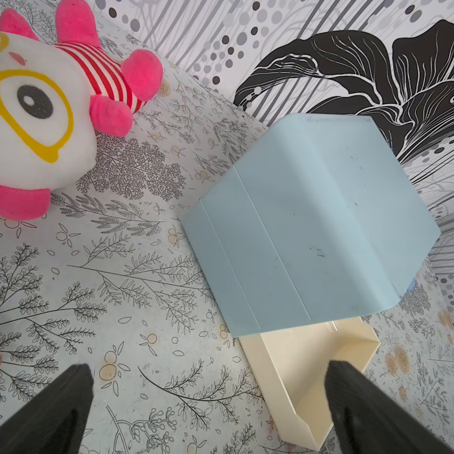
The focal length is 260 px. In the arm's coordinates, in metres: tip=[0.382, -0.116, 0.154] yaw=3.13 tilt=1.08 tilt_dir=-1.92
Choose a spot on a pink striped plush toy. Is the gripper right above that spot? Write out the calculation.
Pink striped plush toy: at (2, 101)
Spot straight below the gripper: (109, 378)
Offset right in the image ~ -0.112 m
Offset up in the image ~ 0.144 m
Image right, in the arm's axes = (cos(yaw), sin(yaw)) = (cos(3.13), sin(3.13)) = (-1.000, 0.012)
Image up, in the arm's axes = (-sin(yaw), cos(yaw)) = (-0.012, -1.000)
Move = offset right * image right + offset up * image up = -0.112 * (-1.000, 0.012) + 0.144 * (-0.012, -1.000) = (0.110, -0.145) m
New position = tip + move = (0.382, -0.116) + (0.110, -0.145) = (0.492, -0.261) m
Length of the move = sqrt(0.110**2 + (-0.145)**2) = 0.182 m
Lined up (within 0.02 m)? 0.182 >= 0.02, so no
